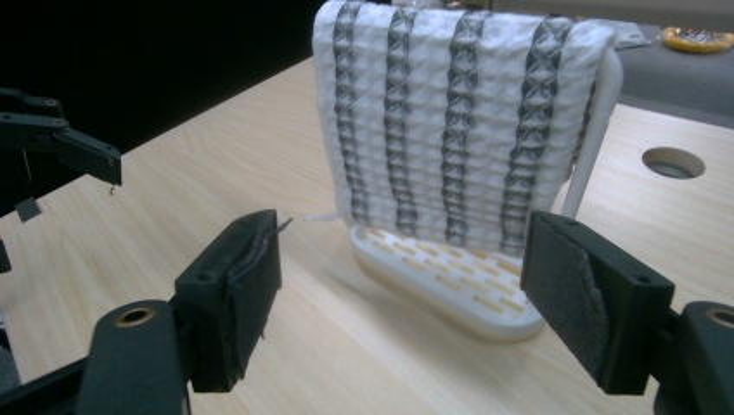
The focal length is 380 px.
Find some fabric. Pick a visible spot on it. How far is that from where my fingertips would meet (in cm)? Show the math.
Where the fingertips would meet: pixel (396, 229), depth ≈ 11.2 cm
Fabric: pixel (454, 87), depth ≈ 17.1 cm
Ahead = object depth − fingertip depth = 17.1 − 11.2 = 5.9 cm
Right of the fingertips ≈ 3.1 cm
Down from the fingertips ≈ -6.1 cm
Distance = √(ahead² + right² + down²) = √(5.9² + 3.1² + (-6.1)²) = 9.0 cm
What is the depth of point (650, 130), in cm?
39.5
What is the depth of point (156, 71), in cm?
89.4
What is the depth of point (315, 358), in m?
0.266
